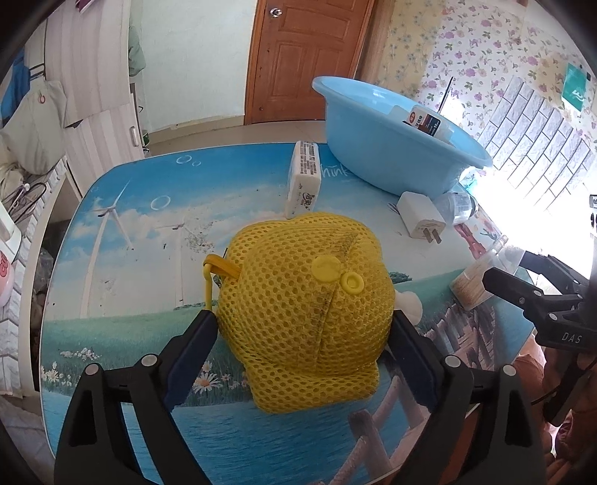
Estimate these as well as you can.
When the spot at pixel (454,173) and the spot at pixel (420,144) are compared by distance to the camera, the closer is the spot at pixel (420,144).
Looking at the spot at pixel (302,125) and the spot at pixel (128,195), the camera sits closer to the spot at pixel (128,195).
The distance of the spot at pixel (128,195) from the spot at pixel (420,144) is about 28.6cm.
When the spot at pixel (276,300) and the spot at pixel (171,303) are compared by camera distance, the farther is the spot at pixel (171,303).
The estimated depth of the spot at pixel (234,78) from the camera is 114.9cm.
